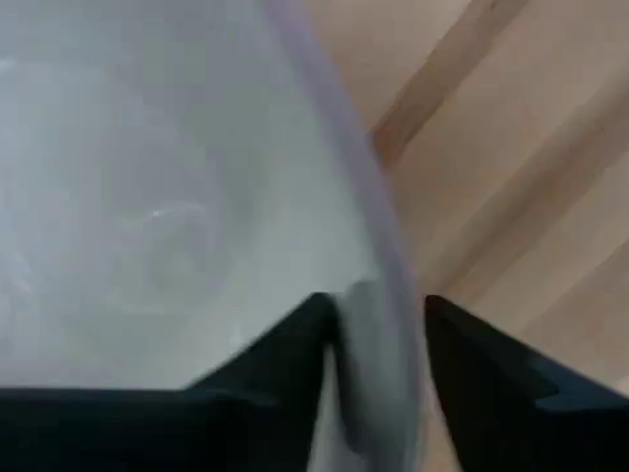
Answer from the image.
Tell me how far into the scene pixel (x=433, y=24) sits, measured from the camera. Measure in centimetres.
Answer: About 12.7 cm
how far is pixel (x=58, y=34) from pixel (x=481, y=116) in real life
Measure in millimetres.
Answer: About 139 mm
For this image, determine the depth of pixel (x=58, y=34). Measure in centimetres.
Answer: About 14.0 cm
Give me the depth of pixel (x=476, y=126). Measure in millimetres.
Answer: About 135 mm
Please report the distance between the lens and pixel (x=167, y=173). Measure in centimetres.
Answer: About 14.5 cm
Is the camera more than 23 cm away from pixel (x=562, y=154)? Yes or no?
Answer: No
